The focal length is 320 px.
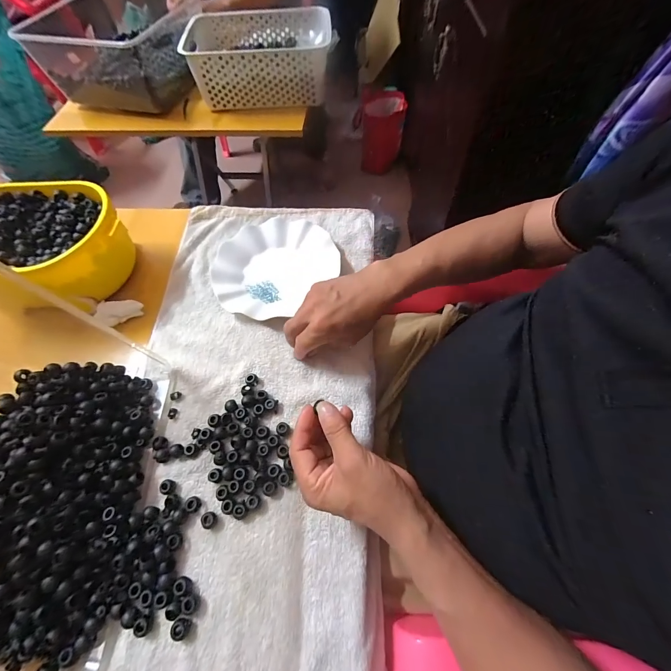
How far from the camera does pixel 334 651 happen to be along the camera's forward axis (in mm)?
280

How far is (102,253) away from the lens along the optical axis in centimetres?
42.2

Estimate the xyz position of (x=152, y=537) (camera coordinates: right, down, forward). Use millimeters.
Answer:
(-179, 198, 315)

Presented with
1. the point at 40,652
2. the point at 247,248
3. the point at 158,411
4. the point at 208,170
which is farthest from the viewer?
the point at 208,170

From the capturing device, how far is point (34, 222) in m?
0.445

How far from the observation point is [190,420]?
0.387 metres

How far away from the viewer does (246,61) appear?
65.0cm

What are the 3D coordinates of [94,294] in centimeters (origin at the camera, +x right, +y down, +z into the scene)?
(-33.5, -5.7, 44.8)

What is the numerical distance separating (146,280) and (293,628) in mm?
512

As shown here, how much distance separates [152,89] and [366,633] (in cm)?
102.4

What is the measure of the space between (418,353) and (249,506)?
0.289m

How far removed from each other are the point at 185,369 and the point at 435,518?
1.085 feet

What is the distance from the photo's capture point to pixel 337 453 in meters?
0.272

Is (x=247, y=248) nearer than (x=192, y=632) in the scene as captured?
No

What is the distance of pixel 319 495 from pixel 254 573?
11.8cm

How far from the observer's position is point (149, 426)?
0.371 meters

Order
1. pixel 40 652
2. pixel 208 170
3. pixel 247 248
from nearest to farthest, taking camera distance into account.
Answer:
pixel 40 652 < pixel 247 248 < pixel 208 170

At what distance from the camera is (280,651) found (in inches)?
11.14

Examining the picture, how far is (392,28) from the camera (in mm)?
1300

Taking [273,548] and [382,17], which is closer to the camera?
[273,548]

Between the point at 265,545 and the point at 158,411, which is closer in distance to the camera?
the point at 265,545

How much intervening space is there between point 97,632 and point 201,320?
1.082 ft

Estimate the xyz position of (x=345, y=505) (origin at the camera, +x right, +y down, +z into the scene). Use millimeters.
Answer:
(8, 141, 267)
